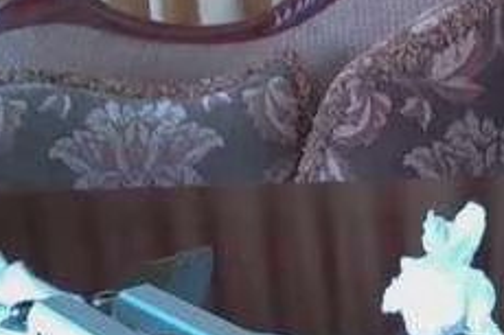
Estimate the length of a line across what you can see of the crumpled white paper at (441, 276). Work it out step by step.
Real size ≈ 4.7 cm
Endpoints: (389, 285), (480, 271)
Size in the image = √((480 − 389)² + (285 − 271)²) = 92 px
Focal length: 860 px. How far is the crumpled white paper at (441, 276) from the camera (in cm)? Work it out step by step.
Depth = focal length × real size / size in the image = 860 × 4.7 / 92 = 43.9 cm
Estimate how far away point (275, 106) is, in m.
1.621
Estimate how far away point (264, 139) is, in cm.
160.4
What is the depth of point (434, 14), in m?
1.584
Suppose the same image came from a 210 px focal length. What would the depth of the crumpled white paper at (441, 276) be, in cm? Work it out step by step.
Depth = focal length × real size / size in the image = 210 × 4.7 / 92 = 10.7 cm
